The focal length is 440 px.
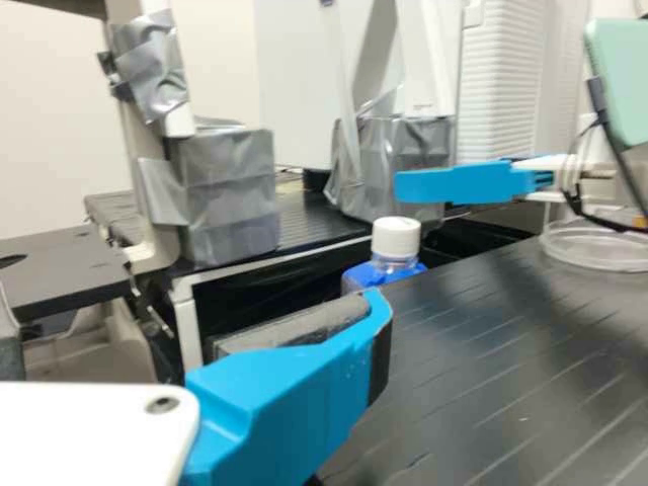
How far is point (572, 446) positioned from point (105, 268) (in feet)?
0.996

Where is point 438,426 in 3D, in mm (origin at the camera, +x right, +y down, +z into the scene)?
(49, 79, 192)

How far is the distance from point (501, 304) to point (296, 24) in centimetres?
47.9

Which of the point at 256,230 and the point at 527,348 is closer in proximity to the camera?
the point at 527,348

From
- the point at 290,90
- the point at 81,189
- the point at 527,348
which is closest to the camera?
the point at 527,348

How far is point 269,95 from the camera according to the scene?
67.8 centimetres

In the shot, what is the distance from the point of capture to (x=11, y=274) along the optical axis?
12.72 inches

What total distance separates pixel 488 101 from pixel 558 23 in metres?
0.186

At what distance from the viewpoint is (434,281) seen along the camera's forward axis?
1.125 feet

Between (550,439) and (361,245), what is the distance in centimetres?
32.2

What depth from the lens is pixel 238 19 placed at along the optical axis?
1.018 metres

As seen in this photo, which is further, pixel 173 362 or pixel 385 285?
pixel 173 362

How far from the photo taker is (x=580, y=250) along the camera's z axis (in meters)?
0.402

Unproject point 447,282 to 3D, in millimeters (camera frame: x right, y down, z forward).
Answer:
(94, 30, 340)

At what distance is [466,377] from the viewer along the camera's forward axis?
0.225 meters

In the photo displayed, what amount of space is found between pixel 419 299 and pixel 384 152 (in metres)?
0.201

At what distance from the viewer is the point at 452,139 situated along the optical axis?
19.52 inches

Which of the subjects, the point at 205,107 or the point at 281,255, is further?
the point at 205,107

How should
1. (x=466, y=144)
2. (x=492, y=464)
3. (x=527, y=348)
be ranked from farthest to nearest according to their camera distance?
(x=466, y=144) > (x=527, y=348) > (x=492, y=464)

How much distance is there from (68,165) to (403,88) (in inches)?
28.95

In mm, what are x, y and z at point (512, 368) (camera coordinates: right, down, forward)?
(98, 65, 231)

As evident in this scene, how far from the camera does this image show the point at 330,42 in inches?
16.03

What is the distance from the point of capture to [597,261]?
0.358 meters
